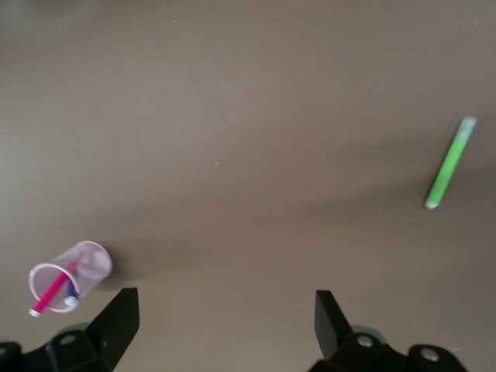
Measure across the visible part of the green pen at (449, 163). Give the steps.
Real size ≈ 13.7 cm
Edges: (429, 208), (470, 117)
Size in the image = √((470 − 429)² + (208 − 117)²) = 100 px
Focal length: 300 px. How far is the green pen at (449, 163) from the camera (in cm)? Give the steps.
Distance from the camera = focal length × real size ÷ size in the image = 300 × 13.7 ÷ 100 = 41.1 cm
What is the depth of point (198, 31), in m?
0.445
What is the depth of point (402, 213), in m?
0.460
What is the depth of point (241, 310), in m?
0.556
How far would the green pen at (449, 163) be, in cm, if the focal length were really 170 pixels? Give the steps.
Distance from the camera = focal length × real size ÷ size in the image = 170 × 13.7 ÷ 100 = 23.3 cm
